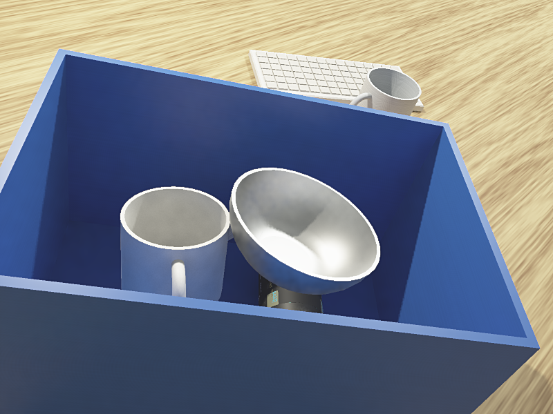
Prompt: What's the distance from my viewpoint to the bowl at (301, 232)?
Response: approx. 0.524 m

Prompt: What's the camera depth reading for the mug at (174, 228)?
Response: approx. 0.513 m

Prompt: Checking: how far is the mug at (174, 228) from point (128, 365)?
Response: approx. 0.153 m

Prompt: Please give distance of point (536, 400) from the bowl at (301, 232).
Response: approx. 0.345 m

